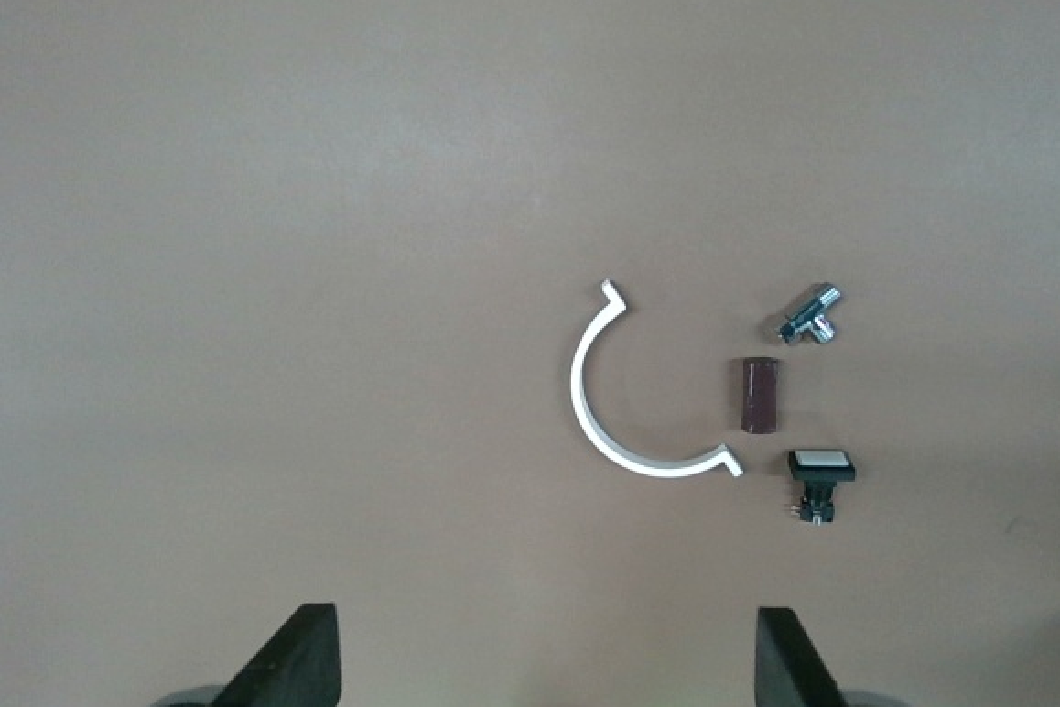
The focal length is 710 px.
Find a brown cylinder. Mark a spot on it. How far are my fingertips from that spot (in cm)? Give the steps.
Where the fingertips would meet: pixel (547, 648), depth ≈ 16.4 cm
Brown cylinder: pixel (758, 381), depth ≈ 58.5 cm
Ahead = object depth - fingertip depth = 58.5 - 16.4 = 42.1 cm
Right of the fingertips ≈ 14.8 cm
Down from the fingertips ≈ -6.0 cm
Total distance = sqrt(ahead^2 + right^2 + down^2) = sqrt(42.1^2 + 14.8^2 + (-6.0)^2) = 45.0 cm
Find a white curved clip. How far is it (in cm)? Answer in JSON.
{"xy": [641, 464], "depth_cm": 61.3}
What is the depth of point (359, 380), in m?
0.643
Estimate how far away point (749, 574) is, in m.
0.645
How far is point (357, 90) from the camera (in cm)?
59.1
